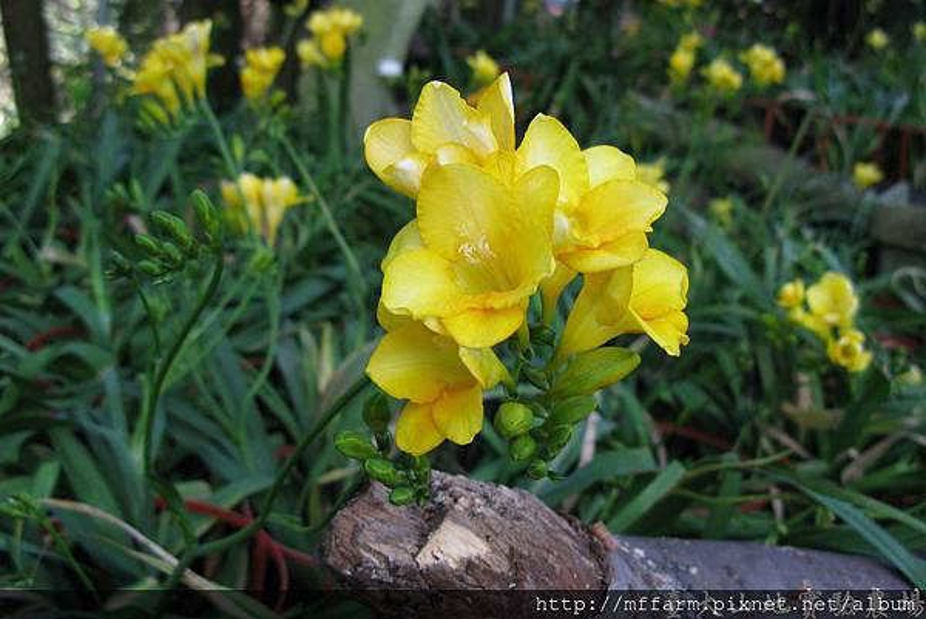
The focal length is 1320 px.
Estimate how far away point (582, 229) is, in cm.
48.3
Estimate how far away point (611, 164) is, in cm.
51.8
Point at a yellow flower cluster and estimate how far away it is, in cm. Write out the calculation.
Position in the image: (506, 253)
Opposite edges: (398, 445), (574, 139)
Size in pixels = √((574 − 398)² + (445 − 139)²) = 353 px
Real size ≈ 12.9 cm
Distance from the camera = focal length × real size / size in pixels = 1320 × 12.9 / 353 = 48.2 cm
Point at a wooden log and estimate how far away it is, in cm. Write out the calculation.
Position in the image: (548, 556)
Opposite edges: (326, 542), (905, 584)
Size in pixels = √((905 − 326)² + (584 − 542)²) = 581 px
Real size ≈ 24.5 cm
Distance from the camera = focal length × real size / size in pixels = 1320 × 24.5 / 581 = 55.7 cm
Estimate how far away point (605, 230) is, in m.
0.480
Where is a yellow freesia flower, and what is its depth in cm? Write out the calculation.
Position in the image: (473, 253)
Opposite edges: (426, 323), (540, 167)
Size in pixels = √((540 − 426)² + (323 − 167)²) = 193 px
Real size ≈ 6.9 cm
Distance from the camera = focal length × real size / size in pixels = 1320 × 6.9 / 193 = 47.2 cm
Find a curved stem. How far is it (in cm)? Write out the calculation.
Position in the image: (270, 493)
Opposite edges: (156, 613), (366, 378)
Size in pixels = √((366 − 156)² + (613 − 378)²) = 315 px
Real size ≈ 14.6 cm
Distance from the camera = focal length × real size / size in pixels = 1320 × 14.6 / 315 = 61.2 cm
